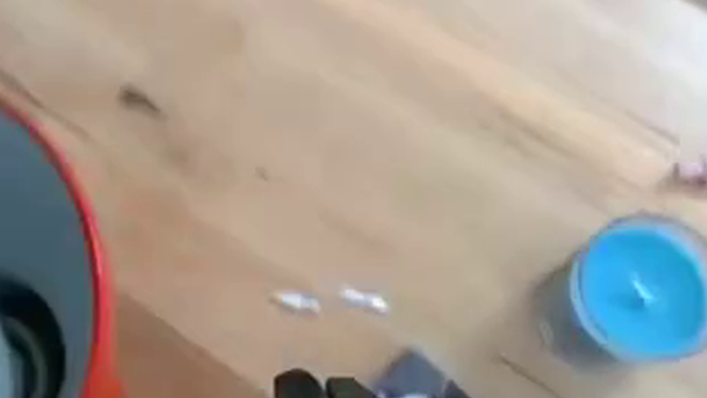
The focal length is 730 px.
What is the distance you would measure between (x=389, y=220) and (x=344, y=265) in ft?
0.09

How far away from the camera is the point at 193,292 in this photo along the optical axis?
27.9 centimetres

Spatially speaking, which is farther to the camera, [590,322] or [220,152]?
[220,152]

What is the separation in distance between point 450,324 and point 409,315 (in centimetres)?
1.6

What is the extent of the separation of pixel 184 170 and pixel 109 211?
1.36 inches

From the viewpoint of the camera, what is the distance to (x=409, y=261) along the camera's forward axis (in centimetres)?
29.4

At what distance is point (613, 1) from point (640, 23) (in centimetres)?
1.5

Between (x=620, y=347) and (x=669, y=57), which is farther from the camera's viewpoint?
(x=669, y=57)

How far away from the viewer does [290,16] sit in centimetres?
33.1

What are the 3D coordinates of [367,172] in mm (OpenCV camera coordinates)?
(5, -10, 306)

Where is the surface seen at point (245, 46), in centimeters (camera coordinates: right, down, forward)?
(-4.8, -6.5, 32.2)

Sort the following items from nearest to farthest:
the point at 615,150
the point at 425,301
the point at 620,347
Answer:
1. the point at 620,347
2. the point at 425,301
3. the point at 615,150

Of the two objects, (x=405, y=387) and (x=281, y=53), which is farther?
(x=281, y=53)

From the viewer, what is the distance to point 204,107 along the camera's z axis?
1.016 feet

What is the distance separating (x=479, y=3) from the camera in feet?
1.12

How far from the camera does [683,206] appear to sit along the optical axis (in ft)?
1.03

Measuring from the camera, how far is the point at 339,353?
277 millimetres

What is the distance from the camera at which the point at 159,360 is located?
10.54 inches

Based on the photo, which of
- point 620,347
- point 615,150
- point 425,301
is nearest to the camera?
point 620,347

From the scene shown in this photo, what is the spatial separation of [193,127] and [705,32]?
22.6 cm

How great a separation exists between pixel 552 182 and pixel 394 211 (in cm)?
6.6

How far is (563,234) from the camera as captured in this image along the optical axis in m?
0.31

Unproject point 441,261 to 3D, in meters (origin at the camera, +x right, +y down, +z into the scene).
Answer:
(0.034, 0.025, 0.295)
